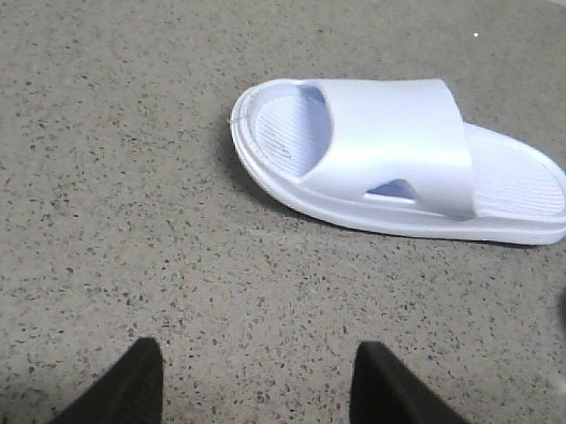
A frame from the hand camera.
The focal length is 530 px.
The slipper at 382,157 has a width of 0.090 m.
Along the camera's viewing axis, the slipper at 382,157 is 0.270 m out.
